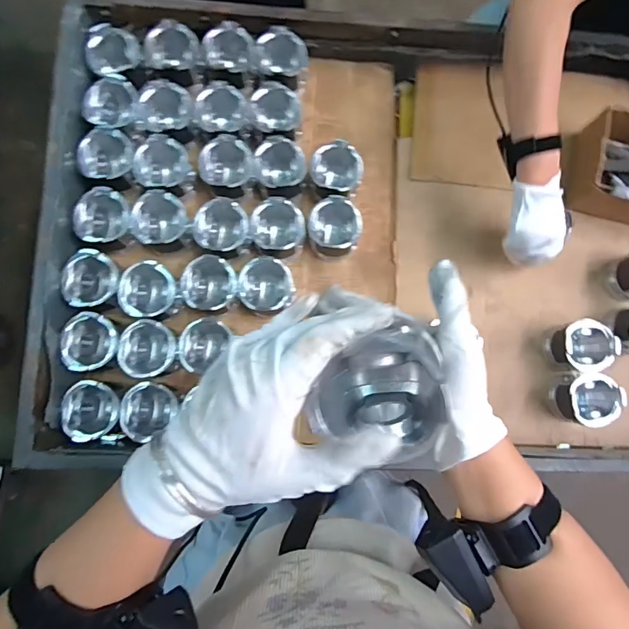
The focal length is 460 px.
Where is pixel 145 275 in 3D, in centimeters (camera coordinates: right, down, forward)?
(-26.3, -6.0, 75.7)

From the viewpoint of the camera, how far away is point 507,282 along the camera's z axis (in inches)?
31.55

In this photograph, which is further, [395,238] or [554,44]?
[395,238]

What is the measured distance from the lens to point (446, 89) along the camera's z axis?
834 millimetres

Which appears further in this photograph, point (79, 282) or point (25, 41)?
point (25, 41)

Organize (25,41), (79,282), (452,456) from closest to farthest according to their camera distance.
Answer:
(452,456) → (79,282) → (25,41)

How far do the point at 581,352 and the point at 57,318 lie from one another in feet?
2.739

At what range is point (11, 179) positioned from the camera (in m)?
1.444

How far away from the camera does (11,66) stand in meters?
1.405

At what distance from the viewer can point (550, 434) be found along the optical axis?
752 millimetres

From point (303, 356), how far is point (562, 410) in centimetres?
65.6

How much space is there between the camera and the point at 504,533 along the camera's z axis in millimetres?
310

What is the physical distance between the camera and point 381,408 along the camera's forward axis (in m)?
0.305

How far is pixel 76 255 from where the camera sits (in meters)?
0.728

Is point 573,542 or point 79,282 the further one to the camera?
point 79,282

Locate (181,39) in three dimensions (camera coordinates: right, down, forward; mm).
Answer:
(-209, -442, 777)

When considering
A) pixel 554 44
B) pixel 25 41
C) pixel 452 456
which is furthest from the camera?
pixel 25 41

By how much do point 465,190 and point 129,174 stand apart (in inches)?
22.22

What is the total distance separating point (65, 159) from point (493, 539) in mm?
775

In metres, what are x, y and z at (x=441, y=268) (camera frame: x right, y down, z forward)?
(0.094, -0.034, 0.329)

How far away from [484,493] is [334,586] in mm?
134

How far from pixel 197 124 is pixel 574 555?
77.4cm

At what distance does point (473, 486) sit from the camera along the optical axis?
326 millimetres
